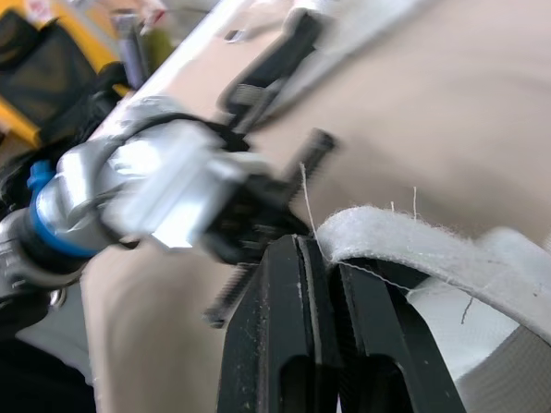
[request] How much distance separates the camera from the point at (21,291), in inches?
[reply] 10.6 inches
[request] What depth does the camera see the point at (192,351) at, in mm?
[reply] 258 millimetres
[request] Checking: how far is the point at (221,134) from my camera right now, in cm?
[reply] 20.4 centimetres
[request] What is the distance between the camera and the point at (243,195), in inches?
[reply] 6.5 inches
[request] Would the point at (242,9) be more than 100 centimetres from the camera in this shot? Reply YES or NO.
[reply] NO
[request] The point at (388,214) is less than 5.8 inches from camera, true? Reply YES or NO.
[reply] YES
